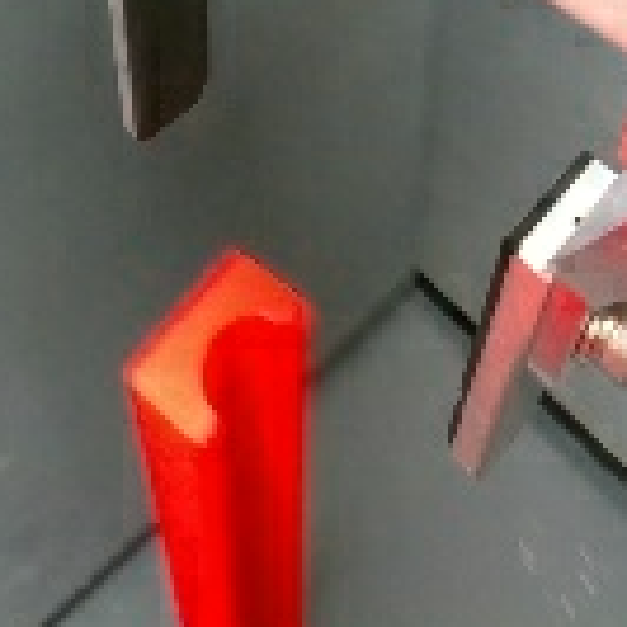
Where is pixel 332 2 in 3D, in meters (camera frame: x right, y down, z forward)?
(0.008, -0.107, 0.352)

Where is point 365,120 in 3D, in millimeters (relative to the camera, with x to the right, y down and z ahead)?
(24, -69, 362)

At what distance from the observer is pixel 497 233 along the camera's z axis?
360mm

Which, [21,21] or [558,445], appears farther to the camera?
[558,445]

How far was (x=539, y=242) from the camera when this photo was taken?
0.11 m

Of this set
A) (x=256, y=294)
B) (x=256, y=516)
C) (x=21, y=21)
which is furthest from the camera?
(x=21, y=21)

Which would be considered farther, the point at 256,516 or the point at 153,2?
the point at 256,516

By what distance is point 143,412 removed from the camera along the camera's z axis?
0.16 m

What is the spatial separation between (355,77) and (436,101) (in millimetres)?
48

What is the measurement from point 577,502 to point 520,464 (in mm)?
26

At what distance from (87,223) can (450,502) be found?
175 millimetres

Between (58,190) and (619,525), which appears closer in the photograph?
(58,190)

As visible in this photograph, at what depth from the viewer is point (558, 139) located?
1.147ft

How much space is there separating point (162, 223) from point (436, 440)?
14.1cm

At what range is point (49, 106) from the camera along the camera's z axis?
0.929 ft

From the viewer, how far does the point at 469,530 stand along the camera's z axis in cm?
31.3

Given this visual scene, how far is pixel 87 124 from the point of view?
0.954 feet

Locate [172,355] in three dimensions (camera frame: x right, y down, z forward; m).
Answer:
(-0.032, 0.007, 0.164)

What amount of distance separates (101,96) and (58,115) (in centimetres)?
1.8

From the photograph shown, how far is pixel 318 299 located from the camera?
346 millimetres

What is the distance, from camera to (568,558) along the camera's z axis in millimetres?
308

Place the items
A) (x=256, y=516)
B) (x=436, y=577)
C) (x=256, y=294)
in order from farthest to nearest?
1. (x=436, y=577)
2. (x=256, y=516)
3. (x=256, y=294)

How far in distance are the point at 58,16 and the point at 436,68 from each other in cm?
18.7
